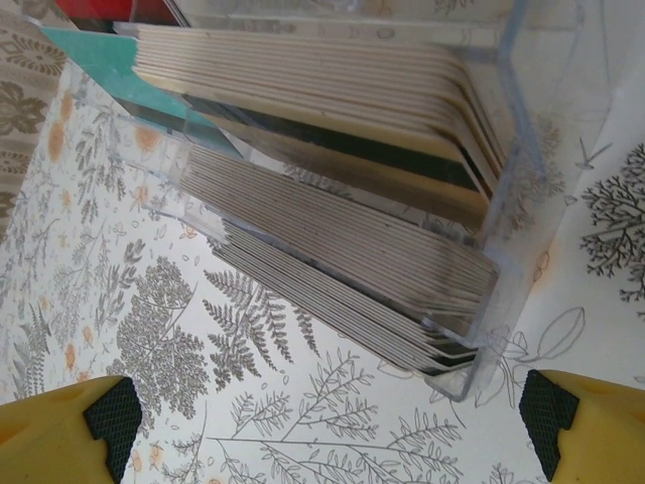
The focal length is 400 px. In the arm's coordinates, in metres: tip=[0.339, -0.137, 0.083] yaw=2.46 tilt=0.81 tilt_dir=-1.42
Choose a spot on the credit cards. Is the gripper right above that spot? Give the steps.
Credit cards: pixel (333, 252)
Where the gripper would land: (443, 344)
Error right in the image ≈ 0.007 m, after correcting for the viewing angle (in raw pixels, the point is left of the landing spot)
Error up in the image ≈ 0.033 m
Image right, in the arm's axes = (cos(yaw), sin(yaw)) = (cos(2.46), sin(2.46)) = (-0.777, 0.630)
Image up, in the arm's axes = (-sin(yaw), cos(yaw)) = (-0.630, -0.777)
Move = error right * image right + error up * image up = 0.007 * (-0.777, 0.630) + 0.033 * (-0.630, -0.777) = (-0.026, -0.021) m
New position = tip + move = (0.339, -0.137) + (-0.026, -0.021) = (0.313, -0.158) m
Length of the move = sqrt((-0.026)^2 + (-0.021)^2) = 0.033 m
Lined up (within 0.02 m)? 0.033 >= 0.02, so no
